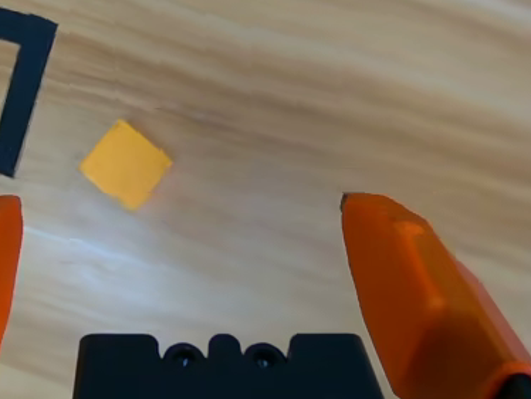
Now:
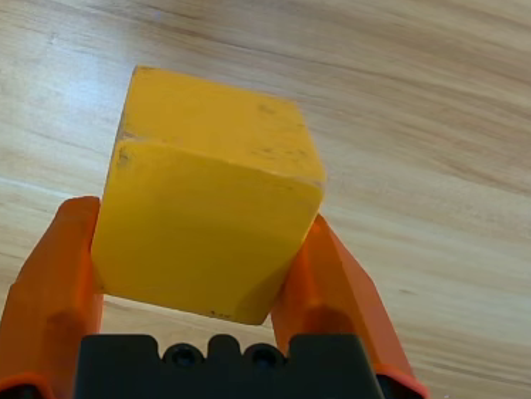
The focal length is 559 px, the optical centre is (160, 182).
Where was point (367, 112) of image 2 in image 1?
[367, 192]
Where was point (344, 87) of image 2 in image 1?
[347, 172]
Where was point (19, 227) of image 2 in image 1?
[83, 287]
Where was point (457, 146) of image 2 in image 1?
[444, 222]
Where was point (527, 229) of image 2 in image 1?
[518, 298]
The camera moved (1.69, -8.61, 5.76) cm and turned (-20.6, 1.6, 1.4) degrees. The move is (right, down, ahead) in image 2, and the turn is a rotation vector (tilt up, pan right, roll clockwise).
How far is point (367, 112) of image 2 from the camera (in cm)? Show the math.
Match in image 1: (367, 192)
Lens distortion: small
Corrected for the turn = (367, 192) rotated by (20.6, -1.6, -1.4) degrees = (359, -21)
Parallax in y = -21 − 112 = -133 px
Pixels from centre = -21 − 182 = -203 px
Depth = (focal length × move down − pixels from centre × move ahead) ÷ parallax = (559 × (-8.61) − (-203) × 5.76) ÷ (-133) = (-4812.99 − (-1169.28)) ÷ (-133) = -3643.71 ÷ (-133) = 27.4 cm
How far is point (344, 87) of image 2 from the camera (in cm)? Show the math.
Match in image 1: (347, 172)
Lens distortion: small
Corrected for the turn = (347, 172) rotated by (20.6, -1.6, -1.4) degrees = (340, -43)
Parallax in y = -43 − 87 = -130 px
Pixels from centre = -43 − 182 = -225 px
Depth = (focal length × move down − pixels from centre × move ahead) ÷ parallax = (559 × (-8.61) − (-225) × 5.76) ÷ (-130) = (-4812.99 − (-1296)) ÷ (-130) = -3516.99 ÷ (-130) = 27.1 cm
